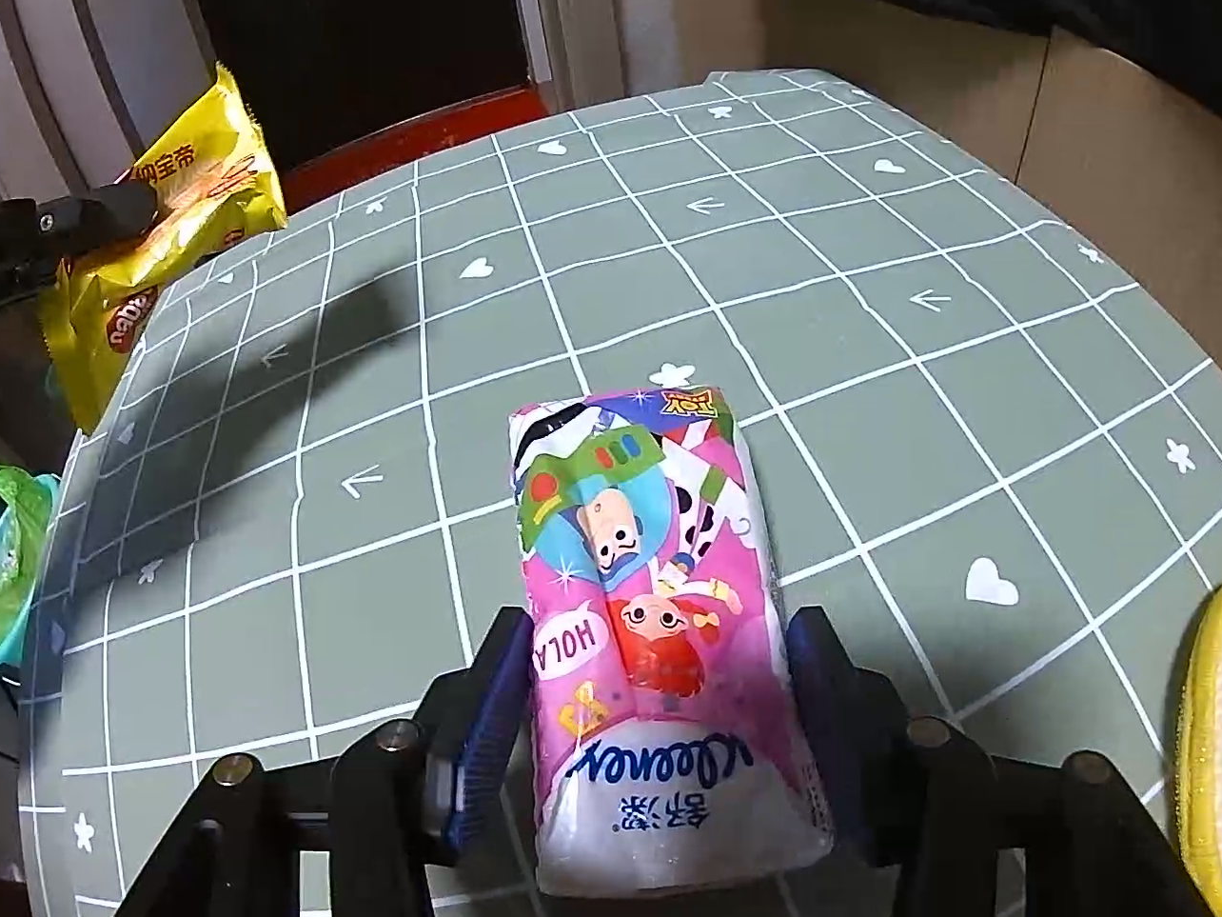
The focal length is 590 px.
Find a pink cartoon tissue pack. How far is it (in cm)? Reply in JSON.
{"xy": [676, 774], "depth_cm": 8.7}
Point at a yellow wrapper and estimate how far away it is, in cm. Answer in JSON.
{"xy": [211, 172], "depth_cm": 12.2}
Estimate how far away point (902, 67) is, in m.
0.274
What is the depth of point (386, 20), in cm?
132.6
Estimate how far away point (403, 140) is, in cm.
157.1
